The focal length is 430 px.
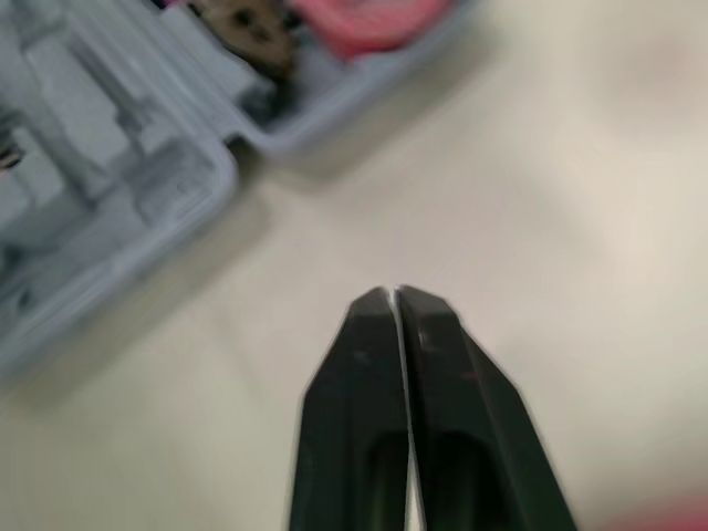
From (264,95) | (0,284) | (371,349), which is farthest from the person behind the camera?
(264,95)

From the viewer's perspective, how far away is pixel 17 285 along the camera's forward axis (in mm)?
143

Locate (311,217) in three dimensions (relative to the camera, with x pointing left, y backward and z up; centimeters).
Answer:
(1.7, -16.7, 1.9)

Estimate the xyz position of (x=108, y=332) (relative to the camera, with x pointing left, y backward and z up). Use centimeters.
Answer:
(8.9, -15.4, -2.3)

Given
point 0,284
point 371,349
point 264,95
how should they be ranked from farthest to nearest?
point 264,95, point 0,284, point 371,349

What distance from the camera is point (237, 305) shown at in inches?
6.25

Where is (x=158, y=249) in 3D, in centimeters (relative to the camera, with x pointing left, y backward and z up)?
(7.2, -15.8, 0.7)

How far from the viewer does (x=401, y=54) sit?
17.8 centimetres

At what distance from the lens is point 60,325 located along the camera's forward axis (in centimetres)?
14.8

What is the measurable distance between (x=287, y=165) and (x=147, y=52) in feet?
0.245

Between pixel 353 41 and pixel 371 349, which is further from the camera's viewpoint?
pixel 353 41

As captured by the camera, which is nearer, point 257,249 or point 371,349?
point 371,349

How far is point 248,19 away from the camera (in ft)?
0.591

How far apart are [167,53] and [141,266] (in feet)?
0.292

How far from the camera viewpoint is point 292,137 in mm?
164

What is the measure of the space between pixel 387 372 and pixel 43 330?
0.452ft

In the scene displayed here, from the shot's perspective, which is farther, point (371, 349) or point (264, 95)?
point (264, 95)

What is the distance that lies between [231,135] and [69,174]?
6.2cm

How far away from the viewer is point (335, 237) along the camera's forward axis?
16.6cm

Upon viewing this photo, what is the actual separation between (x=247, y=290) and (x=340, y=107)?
0.259 feet

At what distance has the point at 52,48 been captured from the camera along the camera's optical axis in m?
0.177

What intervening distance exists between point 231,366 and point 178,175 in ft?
0.241

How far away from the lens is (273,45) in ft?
0.575
